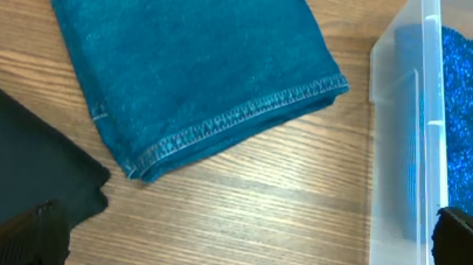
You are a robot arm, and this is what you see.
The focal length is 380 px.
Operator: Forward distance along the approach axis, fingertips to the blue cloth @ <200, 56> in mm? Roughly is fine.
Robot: 216 mm
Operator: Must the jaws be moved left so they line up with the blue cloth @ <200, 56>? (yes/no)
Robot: Yes
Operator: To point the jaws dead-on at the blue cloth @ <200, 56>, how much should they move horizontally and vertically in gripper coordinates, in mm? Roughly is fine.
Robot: Left by 40 mm, down by 42 mm
